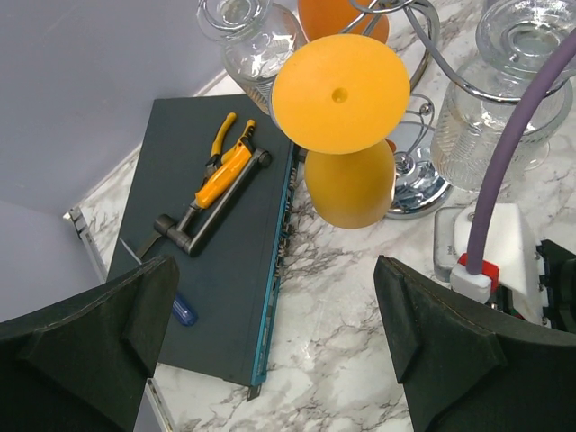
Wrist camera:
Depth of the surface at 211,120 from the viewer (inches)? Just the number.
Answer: 23.4
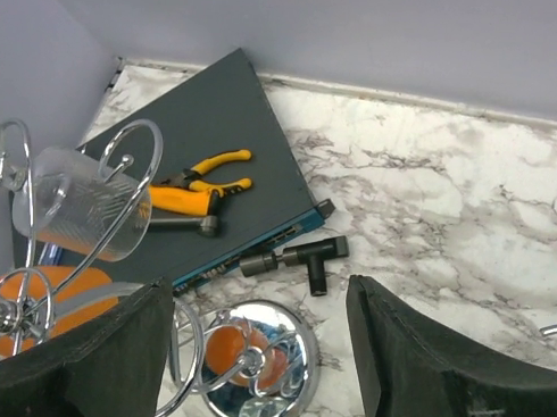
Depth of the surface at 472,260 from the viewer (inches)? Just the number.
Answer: 18.3
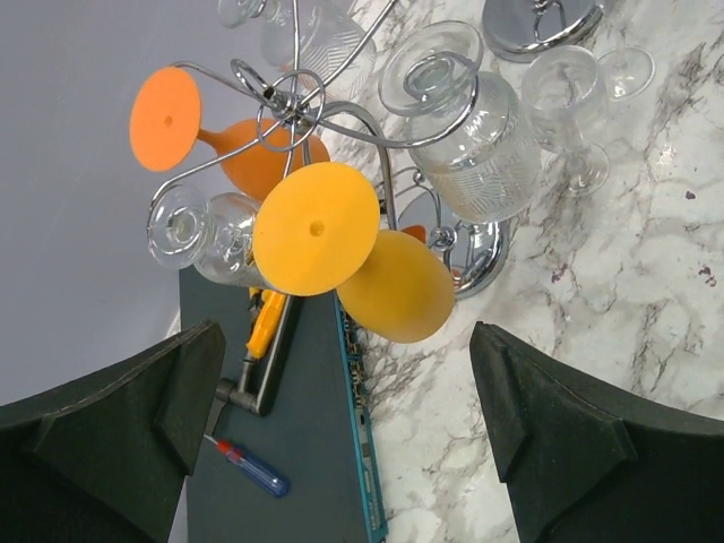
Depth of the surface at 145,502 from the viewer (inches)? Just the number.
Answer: 3.8
